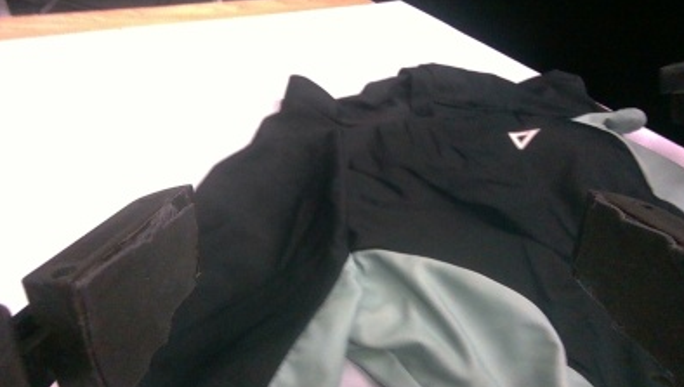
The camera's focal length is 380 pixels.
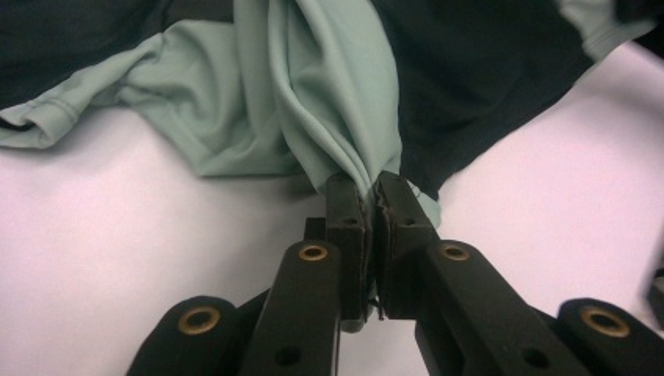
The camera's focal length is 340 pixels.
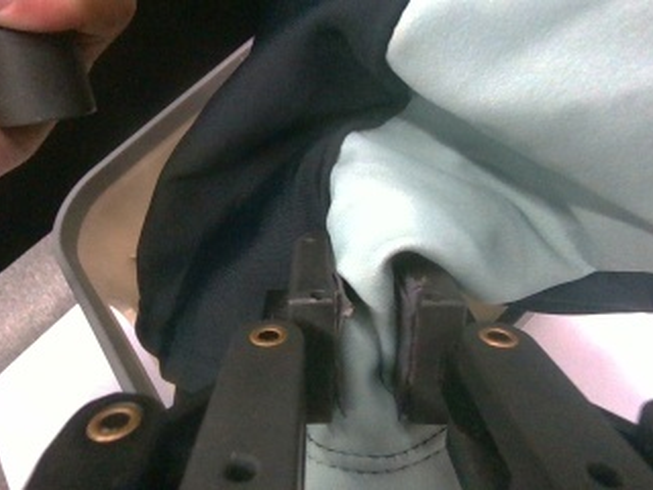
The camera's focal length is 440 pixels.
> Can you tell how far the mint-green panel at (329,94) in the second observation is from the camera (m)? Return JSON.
{"answer_m": 0.109}
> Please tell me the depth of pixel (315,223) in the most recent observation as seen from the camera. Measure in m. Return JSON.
{"answer_m": 0.127}
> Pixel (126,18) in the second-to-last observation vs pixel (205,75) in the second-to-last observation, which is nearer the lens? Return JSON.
{"answer": "pixel (205,75) in the second-to-last observation"}
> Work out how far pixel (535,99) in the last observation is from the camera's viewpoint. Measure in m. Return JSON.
{"answer_m": 0.102}
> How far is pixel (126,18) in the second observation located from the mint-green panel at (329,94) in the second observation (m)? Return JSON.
{"answer_m": 0.175}
